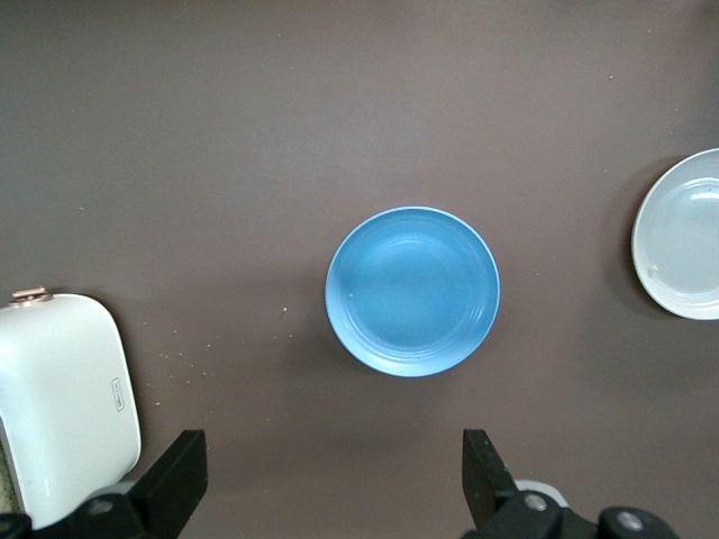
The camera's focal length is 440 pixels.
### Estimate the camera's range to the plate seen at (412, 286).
20.2 inches

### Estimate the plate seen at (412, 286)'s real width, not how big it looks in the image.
7.8 inches

